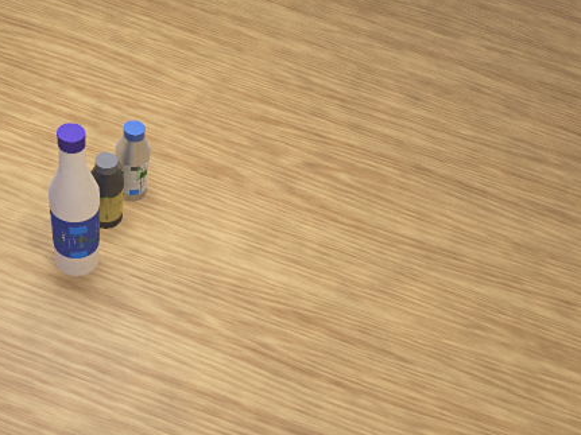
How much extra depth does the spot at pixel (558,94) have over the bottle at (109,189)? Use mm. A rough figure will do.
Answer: 600 mm.
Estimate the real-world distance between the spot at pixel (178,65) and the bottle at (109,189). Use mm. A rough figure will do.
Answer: 425 mm.
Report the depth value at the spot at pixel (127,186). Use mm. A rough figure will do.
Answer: 843 mm.
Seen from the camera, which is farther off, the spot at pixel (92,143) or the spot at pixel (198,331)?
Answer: The spot at pixel (92,143).
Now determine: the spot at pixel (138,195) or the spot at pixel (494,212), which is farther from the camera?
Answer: The spot at pixel (494,212).
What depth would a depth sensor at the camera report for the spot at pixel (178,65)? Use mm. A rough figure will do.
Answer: 1110 mm.
